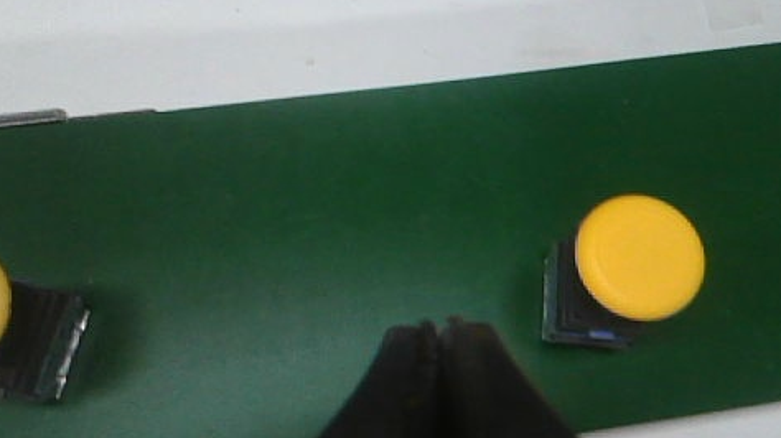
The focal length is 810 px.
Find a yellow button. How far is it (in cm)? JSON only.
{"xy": [640, 251], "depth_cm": 24.9}
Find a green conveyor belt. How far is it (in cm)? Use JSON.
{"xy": [244, 246], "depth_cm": 30.3}
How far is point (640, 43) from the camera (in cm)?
42.0
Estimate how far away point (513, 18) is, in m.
0.419
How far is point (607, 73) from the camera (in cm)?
33.7
